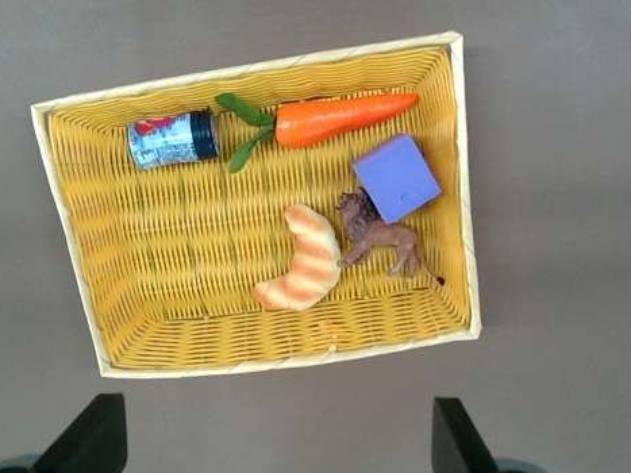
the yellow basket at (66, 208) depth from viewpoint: 49.8 cm.
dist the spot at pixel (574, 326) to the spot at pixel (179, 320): 43.5 cm.
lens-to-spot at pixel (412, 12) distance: 49.8 cm.
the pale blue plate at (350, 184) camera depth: Not in the image.
